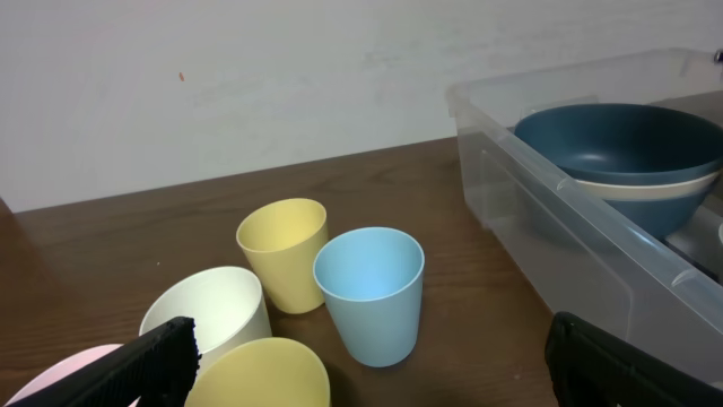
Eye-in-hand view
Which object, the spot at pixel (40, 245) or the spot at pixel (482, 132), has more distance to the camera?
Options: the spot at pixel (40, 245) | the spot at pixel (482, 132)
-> the spot at pixel (40, 245)
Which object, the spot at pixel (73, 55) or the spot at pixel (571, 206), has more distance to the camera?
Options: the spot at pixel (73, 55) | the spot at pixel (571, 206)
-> the spot at pixel (73, 55)
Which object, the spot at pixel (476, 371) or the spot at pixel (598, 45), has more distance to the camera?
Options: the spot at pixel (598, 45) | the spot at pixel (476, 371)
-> the spot at pixel (598, 45)
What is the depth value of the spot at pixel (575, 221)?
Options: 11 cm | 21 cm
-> 21 cm
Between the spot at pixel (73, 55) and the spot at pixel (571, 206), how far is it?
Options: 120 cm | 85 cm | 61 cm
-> 61 cm
